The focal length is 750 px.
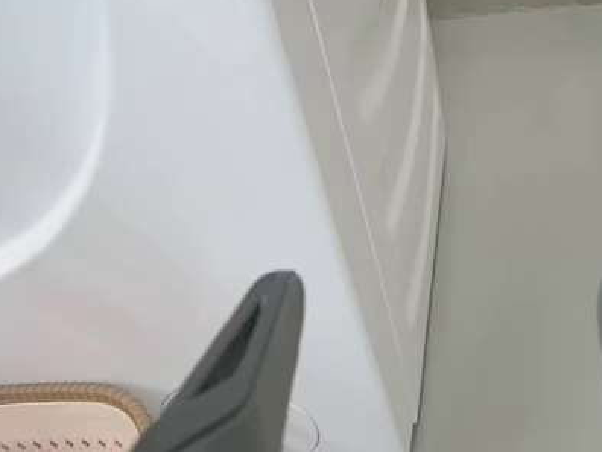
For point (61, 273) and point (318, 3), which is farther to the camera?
point (61, 273)

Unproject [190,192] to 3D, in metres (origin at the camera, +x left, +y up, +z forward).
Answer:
(0.056, 0.017, 0.399)

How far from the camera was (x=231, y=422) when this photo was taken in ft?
0.272

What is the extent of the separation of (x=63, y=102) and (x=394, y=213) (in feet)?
0.788

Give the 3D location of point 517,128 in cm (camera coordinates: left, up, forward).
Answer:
(-26.6, 12.0, 88.8)

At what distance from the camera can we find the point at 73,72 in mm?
380

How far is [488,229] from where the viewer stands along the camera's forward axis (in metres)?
0.757

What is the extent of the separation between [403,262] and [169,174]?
0.232 metres

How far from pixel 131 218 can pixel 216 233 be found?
0.046 m

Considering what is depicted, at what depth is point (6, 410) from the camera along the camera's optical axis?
548 millimetres

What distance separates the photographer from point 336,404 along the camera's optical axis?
0.499 metres

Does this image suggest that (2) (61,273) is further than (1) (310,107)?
Yes

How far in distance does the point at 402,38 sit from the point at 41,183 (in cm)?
30.6

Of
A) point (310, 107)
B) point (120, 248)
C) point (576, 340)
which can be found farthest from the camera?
point (576, 340)

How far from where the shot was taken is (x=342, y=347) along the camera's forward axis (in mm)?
460

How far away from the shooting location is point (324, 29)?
0.386 metres

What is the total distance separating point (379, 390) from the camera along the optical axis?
484mm

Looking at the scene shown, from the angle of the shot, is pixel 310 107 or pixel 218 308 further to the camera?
pixel 218 308

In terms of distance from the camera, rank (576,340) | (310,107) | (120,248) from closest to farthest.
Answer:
(310,107) < (120,248) < (576,340)

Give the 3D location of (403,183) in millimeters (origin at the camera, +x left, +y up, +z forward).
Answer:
(-81, 33, 583)

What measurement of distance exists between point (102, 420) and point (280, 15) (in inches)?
12.82

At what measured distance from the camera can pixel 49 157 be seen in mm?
422

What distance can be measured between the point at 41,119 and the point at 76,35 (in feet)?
0.200
